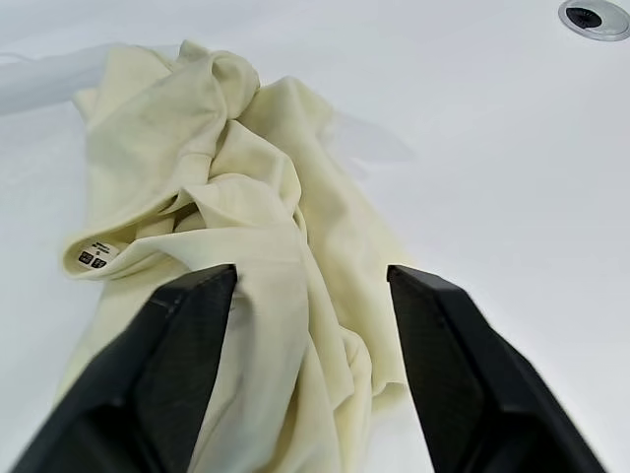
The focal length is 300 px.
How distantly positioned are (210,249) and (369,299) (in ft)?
0.221

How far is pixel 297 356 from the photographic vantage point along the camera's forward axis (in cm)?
9.7

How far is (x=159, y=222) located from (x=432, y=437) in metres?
0.147

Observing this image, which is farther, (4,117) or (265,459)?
(4,117)

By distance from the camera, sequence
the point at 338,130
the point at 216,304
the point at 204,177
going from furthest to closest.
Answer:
the point at 338,130, the point at 204,177, the point at 216,304

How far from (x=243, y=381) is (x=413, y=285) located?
60 millimetres

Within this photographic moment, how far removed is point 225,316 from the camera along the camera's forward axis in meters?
0.089

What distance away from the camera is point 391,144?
195 millimetres

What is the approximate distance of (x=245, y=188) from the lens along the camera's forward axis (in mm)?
137

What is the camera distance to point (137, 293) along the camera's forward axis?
0.131 m

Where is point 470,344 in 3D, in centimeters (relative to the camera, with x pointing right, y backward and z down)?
(3.1, -5.9, 1.8)

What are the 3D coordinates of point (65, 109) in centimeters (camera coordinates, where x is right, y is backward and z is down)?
(-19.1, -22.7, -10.9)

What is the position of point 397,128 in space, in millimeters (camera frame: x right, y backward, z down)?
(55, -200, -83)

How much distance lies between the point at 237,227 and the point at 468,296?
0.088m

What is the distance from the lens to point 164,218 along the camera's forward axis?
0.499 feet

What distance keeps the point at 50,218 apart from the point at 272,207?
0.155 m

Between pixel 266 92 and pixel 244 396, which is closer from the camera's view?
pixel 244 396

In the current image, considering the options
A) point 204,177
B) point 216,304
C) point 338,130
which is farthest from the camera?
point 338,130

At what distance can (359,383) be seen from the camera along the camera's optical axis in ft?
0.378

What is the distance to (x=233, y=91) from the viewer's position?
0.162m

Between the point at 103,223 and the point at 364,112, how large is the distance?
171 millimetres

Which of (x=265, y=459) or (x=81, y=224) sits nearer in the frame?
(x=265, y=459)

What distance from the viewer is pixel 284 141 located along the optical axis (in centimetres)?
16.5
